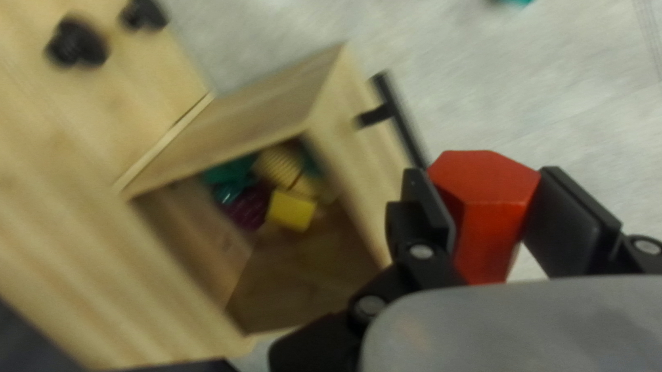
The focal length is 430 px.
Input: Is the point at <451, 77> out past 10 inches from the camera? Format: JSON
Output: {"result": true}
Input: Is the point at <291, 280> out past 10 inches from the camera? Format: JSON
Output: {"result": true}
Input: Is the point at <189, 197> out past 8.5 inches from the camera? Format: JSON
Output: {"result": true}
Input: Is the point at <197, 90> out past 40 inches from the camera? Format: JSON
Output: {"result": false}
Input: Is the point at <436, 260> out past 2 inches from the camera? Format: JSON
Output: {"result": true}
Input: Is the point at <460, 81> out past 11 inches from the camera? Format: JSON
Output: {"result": true}
